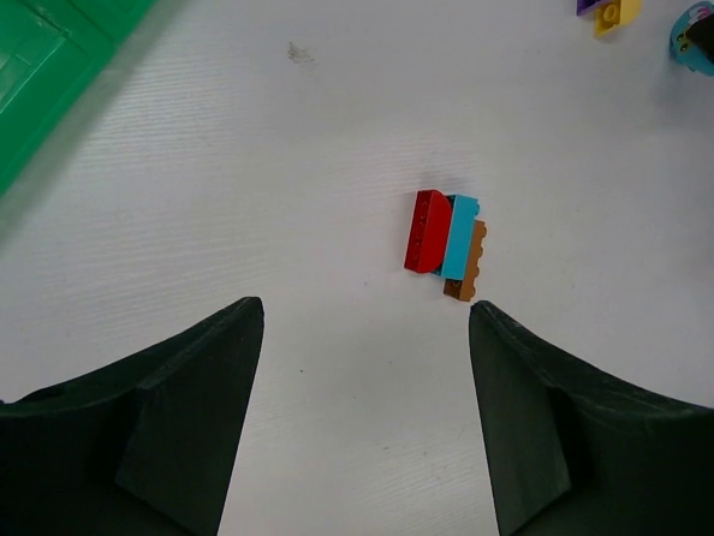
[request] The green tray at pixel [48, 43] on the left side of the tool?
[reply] Yep
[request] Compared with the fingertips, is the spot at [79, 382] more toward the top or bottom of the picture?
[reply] Bottom.
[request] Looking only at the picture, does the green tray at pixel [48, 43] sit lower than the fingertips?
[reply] Nope.
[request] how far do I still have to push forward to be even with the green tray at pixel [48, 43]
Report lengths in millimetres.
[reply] 175 mm.
